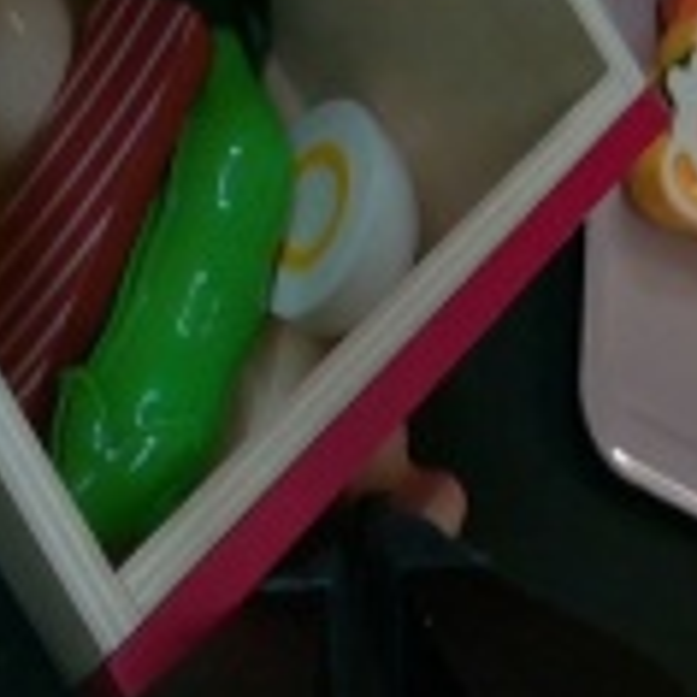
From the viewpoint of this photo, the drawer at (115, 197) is 0.175 meters away.
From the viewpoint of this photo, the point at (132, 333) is 0.172 meters away.
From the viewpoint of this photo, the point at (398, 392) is 0.138 meters away.
